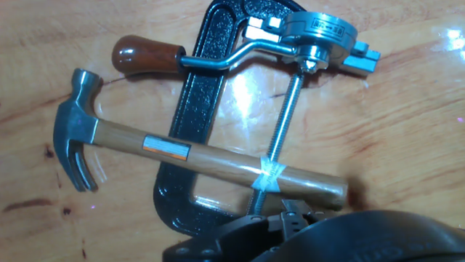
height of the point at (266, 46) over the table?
Its height is 5.0cm.
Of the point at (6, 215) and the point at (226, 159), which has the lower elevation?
The point at (6, 215) is lower.
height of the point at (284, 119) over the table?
It's 2.3cm up.
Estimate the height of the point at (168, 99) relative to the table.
It's 0.0cm up.
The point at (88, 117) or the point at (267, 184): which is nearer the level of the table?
It's the point at (88, 117).
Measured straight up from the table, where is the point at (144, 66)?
Its height is 4.2cm.
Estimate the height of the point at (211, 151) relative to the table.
It's 4.1cm up.
